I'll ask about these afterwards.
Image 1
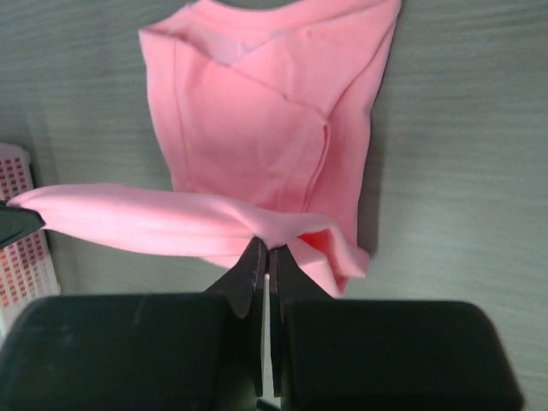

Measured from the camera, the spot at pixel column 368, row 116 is 254mm away.
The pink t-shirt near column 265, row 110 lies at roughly 291mm from the camera.
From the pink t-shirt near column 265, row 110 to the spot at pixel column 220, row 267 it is 185mm.
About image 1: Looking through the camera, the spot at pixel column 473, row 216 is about 241mm away.
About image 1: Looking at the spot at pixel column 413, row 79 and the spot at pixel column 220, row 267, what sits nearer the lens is the spot at pixel column 413, row 79.
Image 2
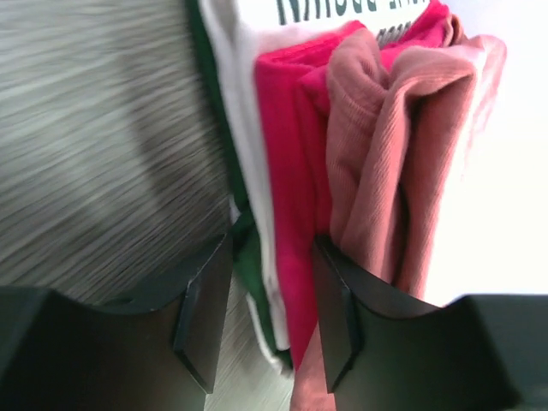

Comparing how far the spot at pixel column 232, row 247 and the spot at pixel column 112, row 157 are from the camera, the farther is the spot at pixel column 232, row 247.
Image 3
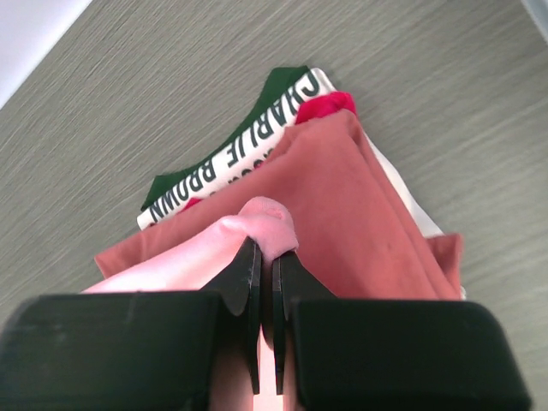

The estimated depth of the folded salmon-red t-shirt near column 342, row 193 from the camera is 205mm.
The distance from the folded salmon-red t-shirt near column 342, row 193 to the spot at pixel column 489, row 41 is 158mm.
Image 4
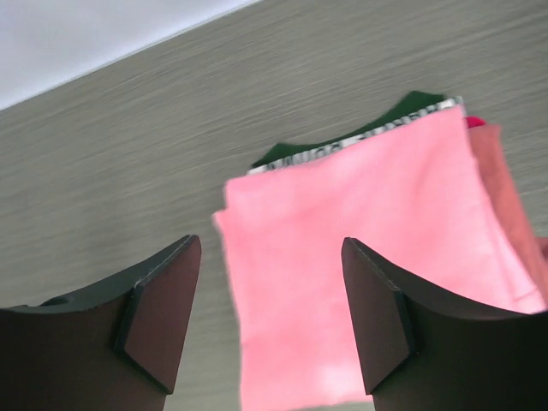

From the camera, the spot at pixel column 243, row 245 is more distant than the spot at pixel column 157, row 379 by 231mm.
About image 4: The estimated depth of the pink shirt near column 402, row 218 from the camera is 288mm.
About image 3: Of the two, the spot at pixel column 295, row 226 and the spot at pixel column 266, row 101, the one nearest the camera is the spot at pixel column 295, row 226.
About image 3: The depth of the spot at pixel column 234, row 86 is 311mm.
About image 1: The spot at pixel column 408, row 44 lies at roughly 231mm from the camera.
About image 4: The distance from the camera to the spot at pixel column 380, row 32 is 392mm.
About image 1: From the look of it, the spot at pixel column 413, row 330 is 32mm from the camera.
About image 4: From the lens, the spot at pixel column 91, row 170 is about 494mm away.
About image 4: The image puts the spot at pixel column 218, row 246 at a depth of 416mm.
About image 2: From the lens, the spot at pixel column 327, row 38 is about 133mm away.
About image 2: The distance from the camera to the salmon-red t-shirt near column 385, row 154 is 99mm.
